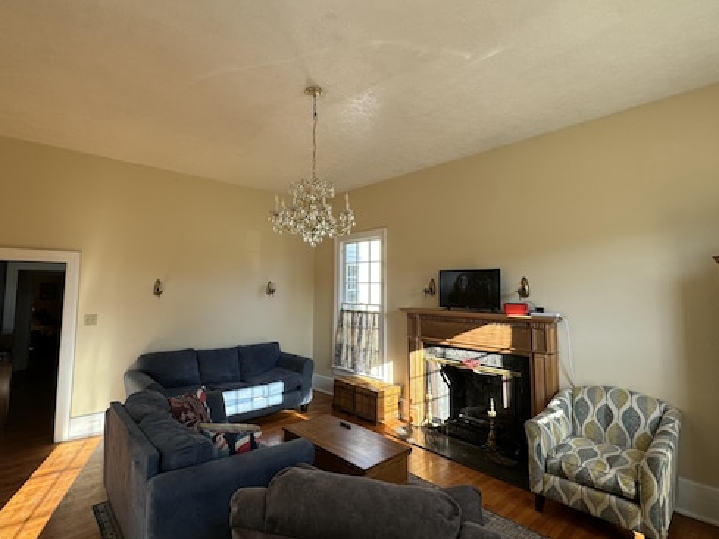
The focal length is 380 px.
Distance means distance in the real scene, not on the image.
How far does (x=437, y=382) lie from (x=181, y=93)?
3998mm

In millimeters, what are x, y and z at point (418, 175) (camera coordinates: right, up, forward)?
(766, 1268, 5021)

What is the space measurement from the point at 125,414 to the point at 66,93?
8.49 ft

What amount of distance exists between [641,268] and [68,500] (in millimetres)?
4958

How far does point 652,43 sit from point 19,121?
5.22 meters

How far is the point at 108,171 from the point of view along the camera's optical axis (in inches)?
173

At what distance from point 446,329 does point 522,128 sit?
225cm

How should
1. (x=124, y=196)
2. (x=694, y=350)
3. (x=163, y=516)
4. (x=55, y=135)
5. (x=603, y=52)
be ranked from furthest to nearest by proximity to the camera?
(x=124, y=196) > (x=55, y=135) > (x=694, y=350) > (x=603, y=52) > (x=163, y=516)

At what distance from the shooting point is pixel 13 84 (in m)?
2.76

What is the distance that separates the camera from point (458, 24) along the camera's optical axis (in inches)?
85.7

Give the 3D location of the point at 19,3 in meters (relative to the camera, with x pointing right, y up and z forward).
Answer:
(-1.90, 1.48, 1.93)

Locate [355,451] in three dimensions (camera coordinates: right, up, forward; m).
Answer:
(-0.05, -1.36, 2.88)

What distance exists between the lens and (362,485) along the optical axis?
54.1 inches

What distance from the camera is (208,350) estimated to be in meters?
4.96

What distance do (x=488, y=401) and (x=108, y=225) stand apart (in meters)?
4.88

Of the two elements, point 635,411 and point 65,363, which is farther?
point 65,363

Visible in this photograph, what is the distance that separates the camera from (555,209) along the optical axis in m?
3.75

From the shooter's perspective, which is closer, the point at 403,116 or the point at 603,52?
the point at 603,52

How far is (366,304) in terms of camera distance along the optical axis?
18.7 ft

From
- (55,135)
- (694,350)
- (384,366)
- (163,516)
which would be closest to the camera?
(163,516)

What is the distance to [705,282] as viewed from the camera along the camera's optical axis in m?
2.97

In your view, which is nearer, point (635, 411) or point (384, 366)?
point (635, 411)

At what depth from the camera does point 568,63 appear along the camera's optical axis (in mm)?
2616
